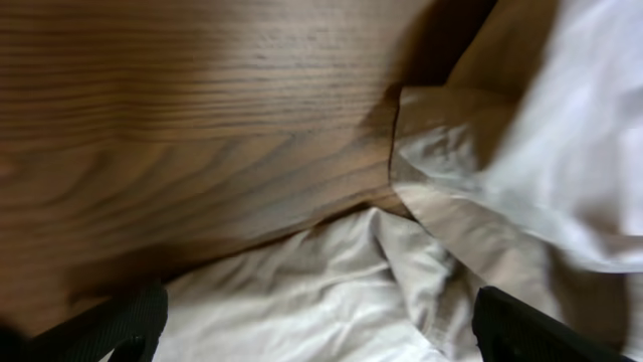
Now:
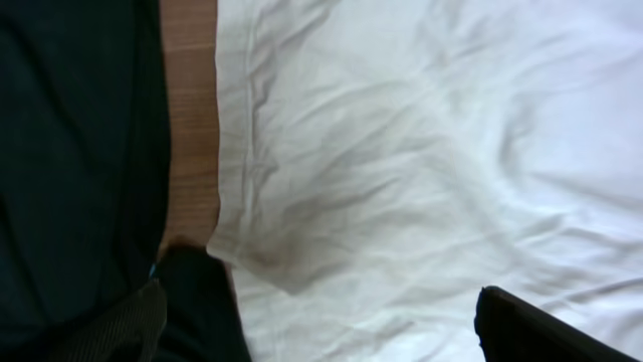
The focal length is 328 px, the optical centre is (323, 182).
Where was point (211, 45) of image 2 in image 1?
out of view
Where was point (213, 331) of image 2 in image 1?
out of view
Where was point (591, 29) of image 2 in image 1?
out of view
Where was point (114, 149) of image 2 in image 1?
out of view
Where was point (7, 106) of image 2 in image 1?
out of view
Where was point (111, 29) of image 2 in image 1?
out of view
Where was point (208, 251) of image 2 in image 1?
out of view
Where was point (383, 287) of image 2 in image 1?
[285, 324]
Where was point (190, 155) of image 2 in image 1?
out of view
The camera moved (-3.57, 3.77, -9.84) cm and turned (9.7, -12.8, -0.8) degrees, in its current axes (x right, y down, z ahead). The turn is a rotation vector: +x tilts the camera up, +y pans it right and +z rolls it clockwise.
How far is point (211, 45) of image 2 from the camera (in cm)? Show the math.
Same point in image 1: out of view, so can't triangulate
Depth: about 25.9 cm
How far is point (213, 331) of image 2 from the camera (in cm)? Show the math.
Same point in image 1: out of view, so can't triangulate
Depth: about 28.9 cm
